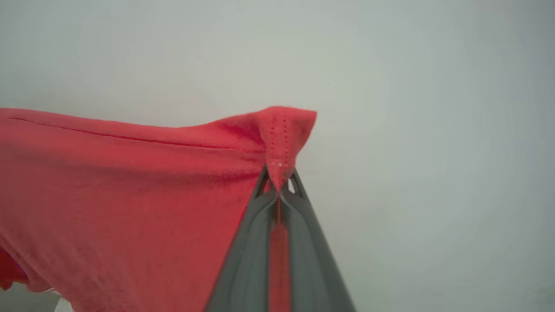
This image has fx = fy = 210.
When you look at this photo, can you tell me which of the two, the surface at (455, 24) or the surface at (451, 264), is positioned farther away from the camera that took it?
surface at (451, 264)

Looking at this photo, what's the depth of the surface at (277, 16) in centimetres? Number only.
25.4

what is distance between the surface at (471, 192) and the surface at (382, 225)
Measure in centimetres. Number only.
11.5

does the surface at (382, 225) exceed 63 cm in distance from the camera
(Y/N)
N

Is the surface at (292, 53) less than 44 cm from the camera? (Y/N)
Y

